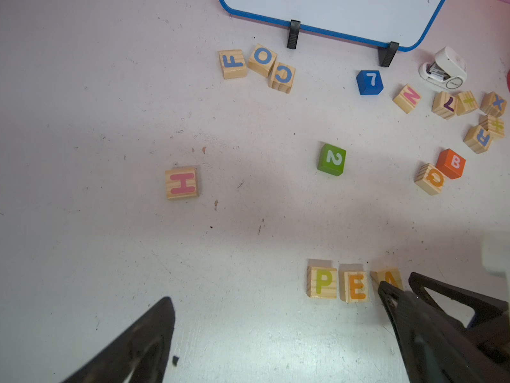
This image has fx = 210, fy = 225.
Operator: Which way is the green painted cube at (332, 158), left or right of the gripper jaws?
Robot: Right.
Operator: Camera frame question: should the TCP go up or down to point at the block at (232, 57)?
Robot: Up.
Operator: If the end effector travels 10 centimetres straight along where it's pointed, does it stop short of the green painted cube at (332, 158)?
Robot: Yep.
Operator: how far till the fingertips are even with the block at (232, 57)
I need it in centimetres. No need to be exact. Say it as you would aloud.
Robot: Twenty-five centimetres.
